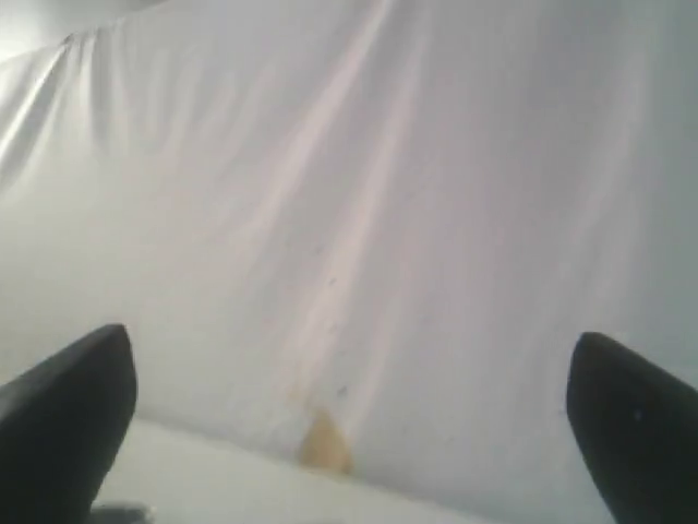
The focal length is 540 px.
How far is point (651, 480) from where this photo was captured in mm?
92

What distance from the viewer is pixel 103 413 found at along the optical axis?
0.349 ft

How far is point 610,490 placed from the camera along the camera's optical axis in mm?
105

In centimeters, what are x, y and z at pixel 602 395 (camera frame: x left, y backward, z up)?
(-5.0, -10.6, -3.1)

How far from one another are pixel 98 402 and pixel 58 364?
0.036ft

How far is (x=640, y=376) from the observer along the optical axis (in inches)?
3.84

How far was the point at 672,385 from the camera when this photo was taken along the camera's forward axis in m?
0.095

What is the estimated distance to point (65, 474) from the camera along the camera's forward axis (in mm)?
95

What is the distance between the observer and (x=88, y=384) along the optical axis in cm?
10.0

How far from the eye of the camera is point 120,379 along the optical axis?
11.3 cm

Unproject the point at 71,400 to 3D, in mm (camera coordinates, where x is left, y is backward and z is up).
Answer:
(48, -95, -28)

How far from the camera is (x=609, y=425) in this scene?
104 millimetres

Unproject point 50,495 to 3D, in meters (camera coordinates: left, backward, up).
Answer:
(0.049, -0.090, -0.043)
